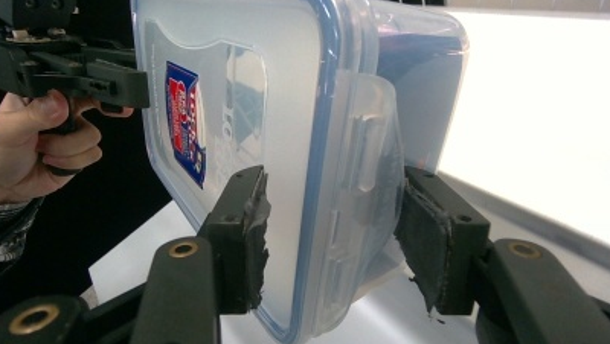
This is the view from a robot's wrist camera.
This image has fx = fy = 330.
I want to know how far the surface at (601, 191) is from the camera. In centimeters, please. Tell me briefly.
The surface at (601, 191) has a depth from the camera of 32.1 centimetres.

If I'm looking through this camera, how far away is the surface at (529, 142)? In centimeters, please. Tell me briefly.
Along the camera's viewing axis, the surface at (529, 142) is 38.4 centimetres out.

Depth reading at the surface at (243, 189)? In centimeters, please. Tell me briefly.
The camera sees the surface at (243, 189) at a depth of 8.5 centimetres.

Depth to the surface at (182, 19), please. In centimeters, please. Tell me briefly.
From the viewpoint of this photo, the surface at (182, 19) is 17.0 centimetres away.

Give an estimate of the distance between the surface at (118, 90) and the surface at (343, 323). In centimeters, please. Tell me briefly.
Between the surface at (118, 90) and the surface at (343, 323), the distance is 28.9 centimetres.

